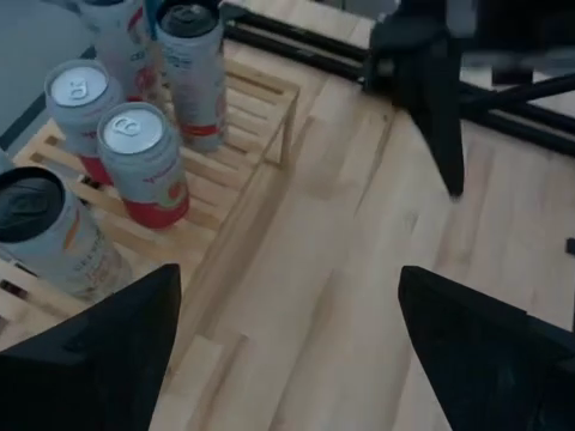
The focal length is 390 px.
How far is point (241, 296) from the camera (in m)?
0.54
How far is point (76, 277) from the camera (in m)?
0.29
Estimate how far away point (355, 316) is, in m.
0.53
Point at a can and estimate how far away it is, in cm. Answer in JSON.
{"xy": [139, 137], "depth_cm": 30.5}
